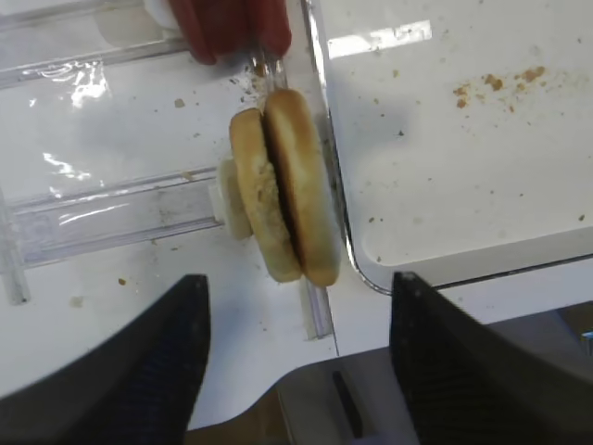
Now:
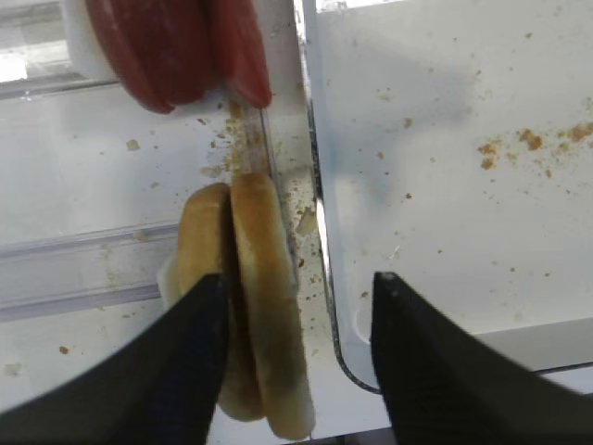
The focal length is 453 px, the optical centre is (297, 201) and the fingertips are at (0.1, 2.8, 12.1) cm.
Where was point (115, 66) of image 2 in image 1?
[178, 16]
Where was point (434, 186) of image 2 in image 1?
[421, 124]
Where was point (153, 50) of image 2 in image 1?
[205, 4]
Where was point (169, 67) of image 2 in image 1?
[215, 21]
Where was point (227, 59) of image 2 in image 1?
[259, 15]
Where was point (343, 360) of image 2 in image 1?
[358, 265]
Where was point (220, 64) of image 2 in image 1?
[254, 21]
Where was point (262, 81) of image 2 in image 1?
[286, 22]
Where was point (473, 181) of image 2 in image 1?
[452, 118]
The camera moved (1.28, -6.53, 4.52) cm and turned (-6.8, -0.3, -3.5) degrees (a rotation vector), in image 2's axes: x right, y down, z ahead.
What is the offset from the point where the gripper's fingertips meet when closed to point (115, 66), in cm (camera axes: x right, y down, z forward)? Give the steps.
In image 1: (178, 16)
Lens distortion: small
Without the rotation = (178, 16) rotated by (6.8, 0.3, 3.5) degrees = (187, -57)
Parallax in y = -57 - 66 = -123 px
Pixels from centre = -57 - 201 = -258 px
Depth = (focal length * move down - pixels from centre * move ahead) / parallax = (453 * (-6.53) - (-258) * 4.52) / (-123) = (-2958.09 - (-1166.16)) / (-123) = -1791.93 / (-123) = 14.6 cm
Right of the camera = (x - centre x) * depth / focal length = (115 - 297) * 14.6 / 453 = -5.9 cm
Down from the camera = (y - centre y) * depth / focal length = (66 - 201) * 14.6 / 453 = -4.4 cm
From the fingertips = (right, down, depth) - fingertips = (-5.9, -4.4, 14.6) - (0.1, 2.8, 12.1) = (-6.0, -7.2, 2.5) cm
Between the fingers? no
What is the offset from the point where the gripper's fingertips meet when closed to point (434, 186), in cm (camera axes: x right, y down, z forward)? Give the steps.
In image 1: (421, 124)
Lens distortion: small
Without the rotation = (421, 124) rotated by (6.8, 0.3, 3.5) degrees = (433, 75)
Parallax in y = 75 - 186 = -111 px
Pixels from centre = 75 - 201 = -126 px
Depth = (focal length * move down - pixels from centre * move ahead) / parallax = (453 * (-6.53) - (-126) * 4.52) / (-111) = (-2958.09 - (-569.52)) / (-111) = -2388.57 / (-111) = 21.5 cm
Right of the camera = (x - centre x) * depth / focal length = (434 - 297) * 21.5 / 453 = 6.5 cm
Down from the camera = (y - centre y) * depth / focal length = (186 - 201) * 21.5 / 453 = -0.7 cm
From the fingertips = (right, down, depth) - fingertips = (6.5, -0.7, 21.5) - (0.1, 2.8, 12.1) = (6.4, -3.5, 9.4) cm
Between the fingers? no
